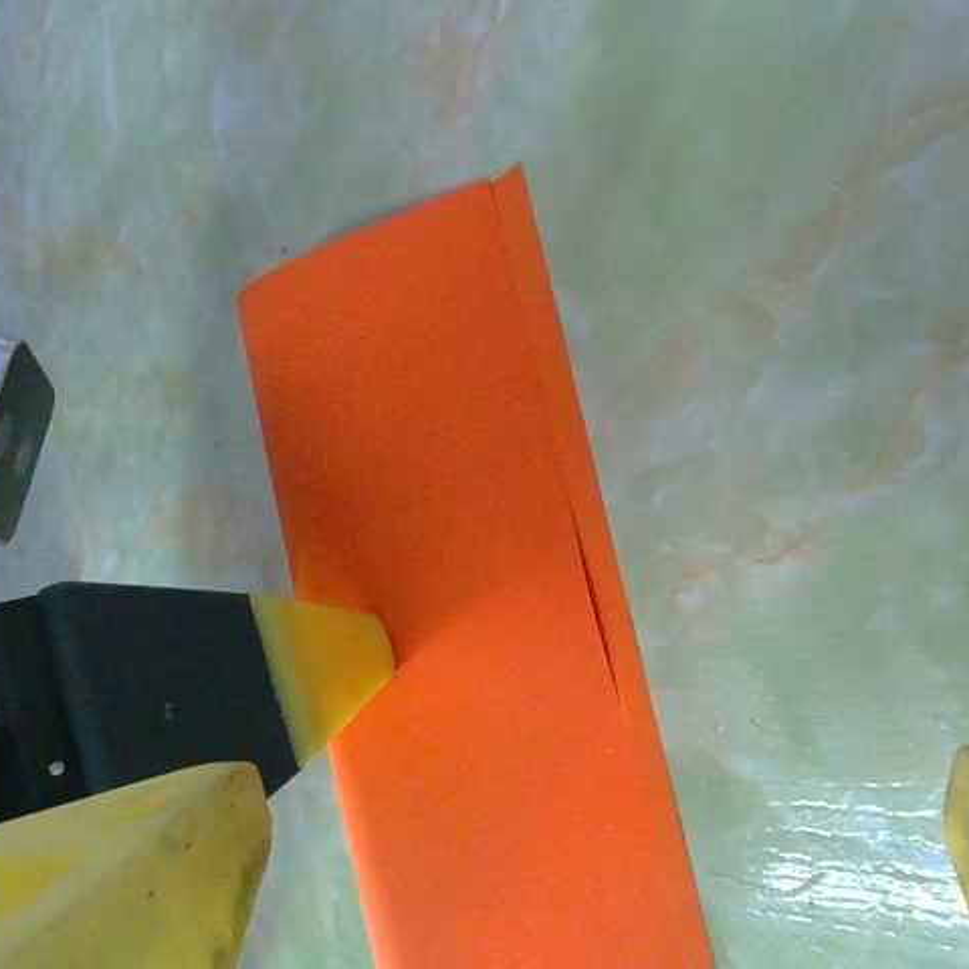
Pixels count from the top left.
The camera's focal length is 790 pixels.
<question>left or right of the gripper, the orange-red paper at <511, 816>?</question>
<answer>left</answer>
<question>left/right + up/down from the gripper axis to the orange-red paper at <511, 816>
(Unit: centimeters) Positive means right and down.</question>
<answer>(-2.1, 8.3)</answer>
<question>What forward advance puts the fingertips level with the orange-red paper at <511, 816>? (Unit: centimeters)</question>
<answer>7.2</answer>
